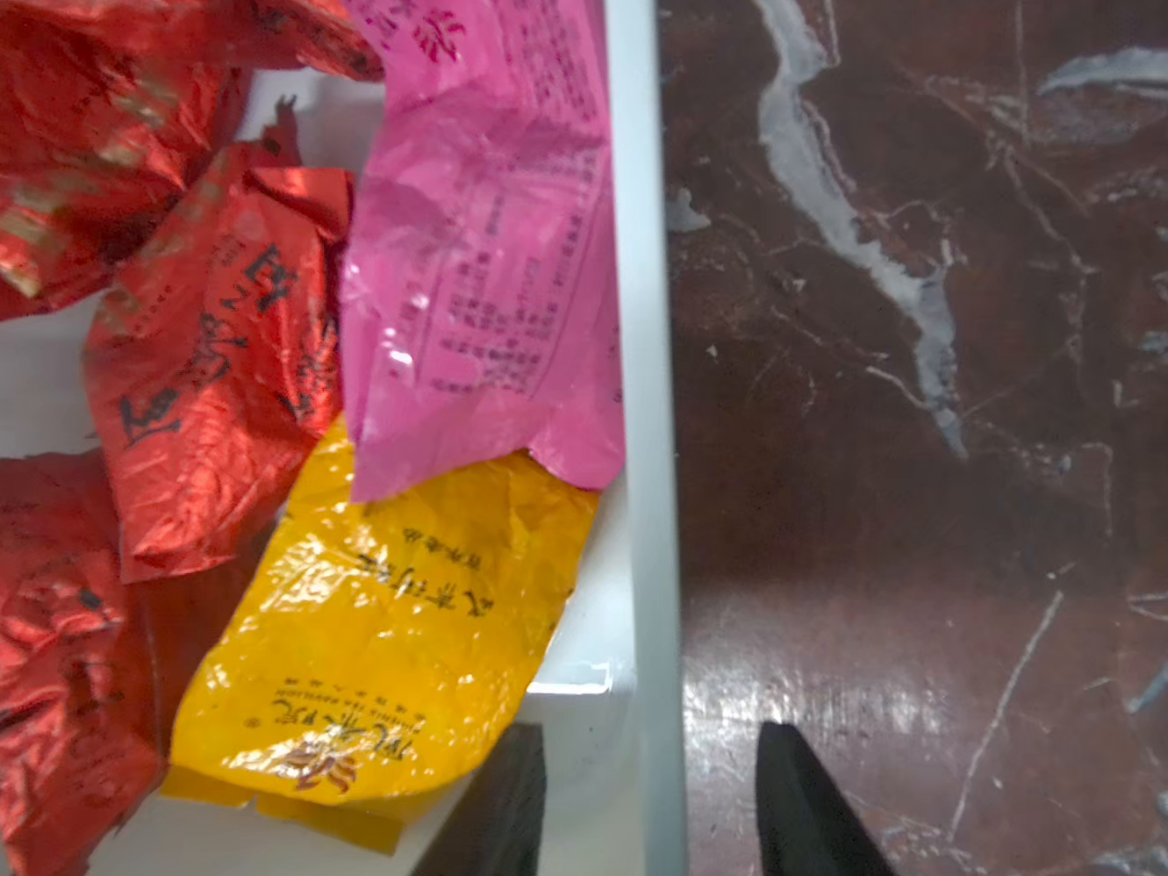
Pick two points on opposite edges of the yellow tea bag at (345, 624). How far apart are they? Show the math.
True size ≈ 5.7 cm
Opposite edges: (255, 577), (514, 712)
Size in the image = √((514 − 255)² + (712 − 577)²) = 292 px
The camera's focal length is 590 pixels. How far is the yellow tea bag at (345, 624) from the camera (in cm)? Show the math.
Depth = focal length × true size ÷ size in the image = 590 × 5.7 ÷ 292 = 11.5 cm
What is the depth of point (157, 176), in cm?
13.1
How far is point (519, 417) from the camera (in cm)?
10.3
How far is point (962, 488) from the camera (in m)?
0.132
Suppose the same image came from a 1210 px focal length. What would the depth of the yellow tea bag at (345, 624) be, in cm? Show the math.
Depth = focal length × true size ÷ size in the image = 1210 × 5.7 ÷ 292 = 23.6 cm
